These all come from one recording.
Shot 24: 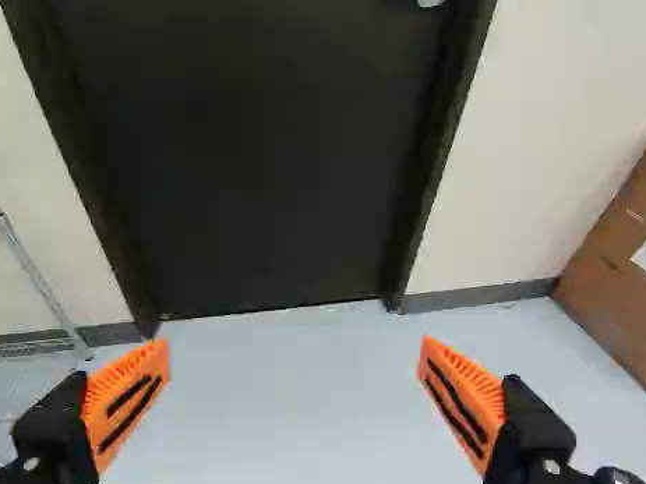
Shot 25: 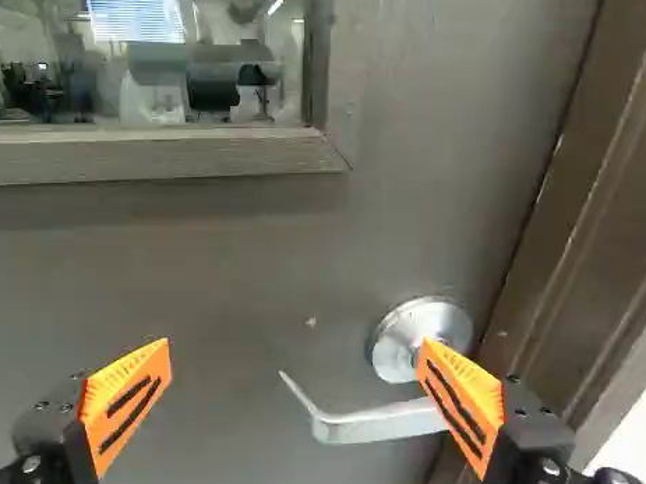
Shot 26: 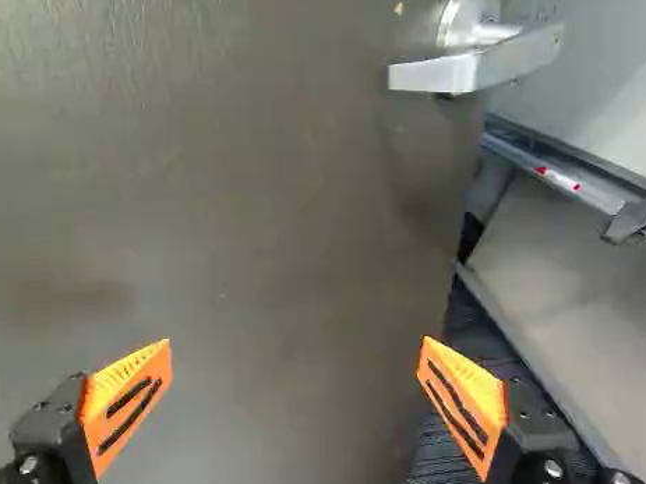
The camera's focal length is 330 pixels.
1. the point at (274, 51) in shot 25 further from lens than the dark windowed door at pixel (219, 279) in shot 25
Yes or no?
no
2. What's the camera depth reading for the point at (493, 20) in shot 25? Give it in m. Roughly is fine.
0.19 meters
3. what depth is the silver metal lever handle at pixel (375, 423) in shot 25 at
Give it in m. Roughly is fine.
0.21 meters
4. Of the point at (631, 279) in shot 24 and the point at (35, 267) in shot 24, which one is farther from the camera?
the point at (631, 279) in shot 24
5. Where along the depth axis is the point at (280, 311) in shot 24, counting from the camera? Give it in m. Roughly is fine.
1.23 meters
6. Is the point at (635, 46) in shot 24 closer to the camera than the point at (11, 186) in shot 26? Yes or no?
no
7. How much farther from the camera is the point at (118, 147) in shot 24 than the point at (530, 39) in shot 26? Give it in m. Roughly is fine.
0.60 meters
